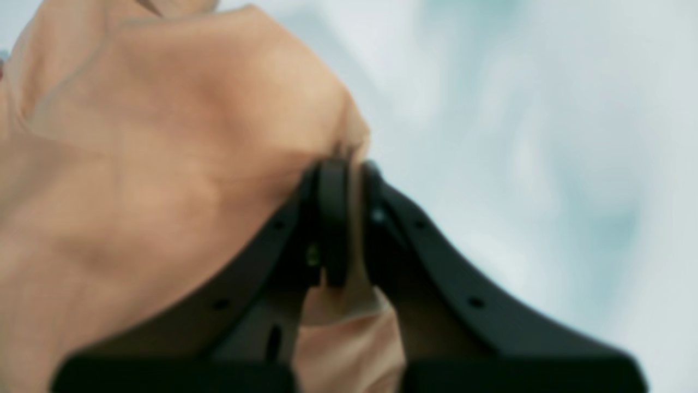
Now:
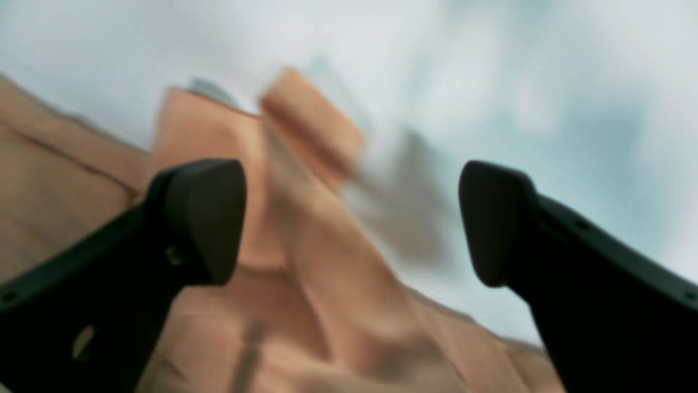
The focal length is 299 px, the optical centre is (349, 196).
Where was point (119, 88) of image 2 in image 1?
out of view
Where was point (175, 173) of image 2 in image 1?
on the gripper
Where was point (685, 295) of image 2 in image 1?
on the gripper
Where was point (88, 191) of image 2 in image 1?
out of view
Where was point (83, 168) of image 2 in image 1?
out of view
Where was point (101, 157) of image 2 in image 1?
out of view
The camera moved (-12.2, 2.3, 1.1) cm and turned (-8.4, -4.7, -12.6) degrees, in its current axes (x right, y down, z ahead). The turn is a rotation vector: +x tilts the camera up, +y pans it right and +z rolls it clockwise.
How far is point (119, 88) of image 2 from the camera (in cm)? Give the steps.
Match in image 1: out of view, so can't triangulate
Estimated depth: about 17.7 cm
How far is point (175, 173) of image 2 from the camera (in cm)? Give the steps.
Match in image 1: it moves with the camera, so can't triangulate
Estimated depth: about 7.1 cm
